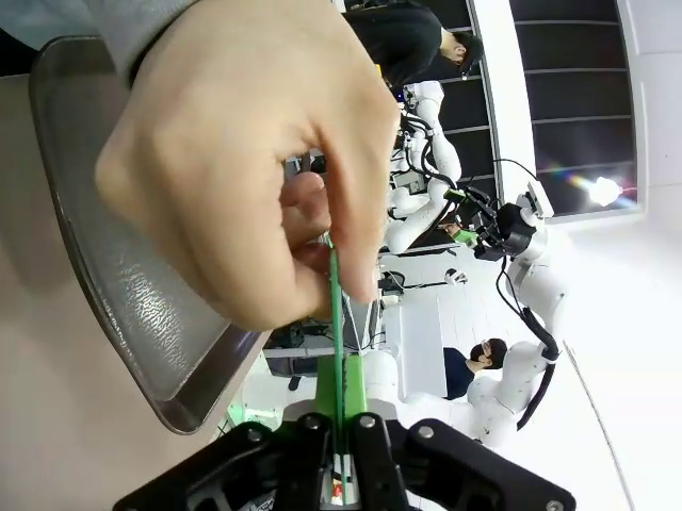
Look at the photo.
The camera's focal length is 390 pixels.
At what distance from the camera does pixel 23,147 appear?
a. 0.15 metres
b. 0.42 metres
c. 0.21 metres
d. 0.30 metres
d
At what distance from the camera does pixel 531,80 appear?
a. 4.74 metres
b. 0.45 metres
c. 0.99 metres
d. 2.17 metres
a
At what distance from the camera does pixel 647,75 appear?
a. 1.98 metres
b. 3.80 metres
c. 1.03 metres
b
